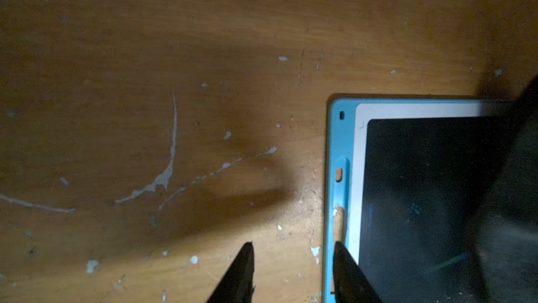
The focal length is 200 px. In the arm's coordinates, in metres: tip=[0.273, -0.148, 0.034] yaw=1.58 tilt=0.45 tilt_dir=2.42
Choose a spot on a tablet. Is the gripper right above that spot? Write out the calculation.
Tablet: pixel (410, 153)
Spot straight below the gripper: (276, 221)
Error right in the picture ~ 0.092 m
Error up in the picture ~ 0.033 m
Picture right, in the arm's axes = (cos(yaw), sin(yaw)) = (cos(1.58), sin(1.58)) = (-0.009, 1.000)
Picture up, in the arm's axes = (-sin(yaw), cos(yaw)) = (-1.000, -0.009)
Move = error right * picture right + error up * picture up = 0.092 * (-0.009, 1.000) + 0.033 * (-1.000, -0.009) = (-0.034, 0.092) m
Target = tip + move = (0.273, -0.148) + (-0.034, 0.092) = (0.239, -0.056) m
Length of the move = sqrt((-0.034)**2 + 0.092**2) = 0.098 m
Lined up (within 0.02 m)? 0.098 >= 0.02, so no
